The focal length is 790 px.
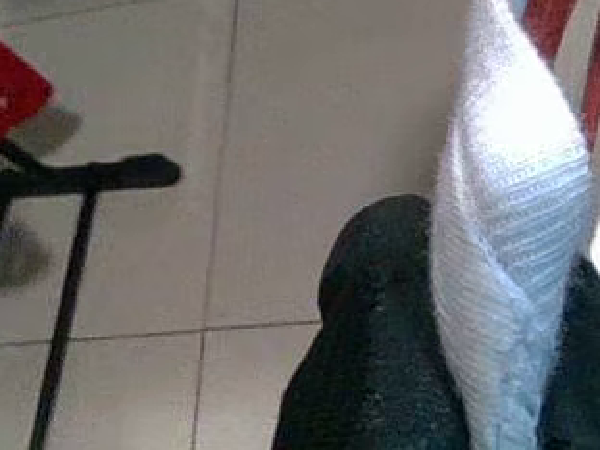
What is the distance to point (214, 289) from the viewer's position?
0.986 meters

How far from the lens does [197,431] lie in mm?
930

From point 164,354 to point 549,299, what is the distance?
0.948 meters

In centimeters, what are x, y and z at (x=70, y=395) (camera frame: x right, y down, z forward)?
(-27.7, 20.8, 100.2)

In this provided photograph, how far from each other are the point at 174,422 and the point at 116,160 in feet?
1.209

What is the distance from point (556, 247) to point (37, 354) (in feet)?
3.446

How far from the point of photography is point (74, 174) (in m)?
1.095

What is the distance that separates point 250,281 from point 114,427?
0.762 ft

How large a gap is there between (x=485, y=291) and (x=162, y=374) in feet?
3.098

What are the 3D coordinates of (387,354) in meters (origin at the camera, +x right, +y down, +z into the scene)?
(0.007, 0.010, 0.061)

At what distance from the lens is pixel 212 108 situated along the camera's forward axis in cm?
108.5

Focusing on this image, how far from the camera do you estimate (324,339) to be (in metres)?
0.071

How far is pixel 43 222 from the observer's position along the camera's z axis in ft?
3.639

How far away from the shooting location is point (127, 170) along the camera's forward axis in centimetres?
107.0

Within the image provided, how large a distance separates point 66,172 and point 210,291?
28.2 centimetres

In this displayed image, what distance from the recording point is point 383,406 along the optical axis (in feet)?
0.191

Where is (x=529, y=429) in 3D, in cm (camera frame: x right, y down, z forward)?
(1.7, 1.6, 5.8)

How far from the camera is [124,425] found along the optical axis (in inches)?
37.88
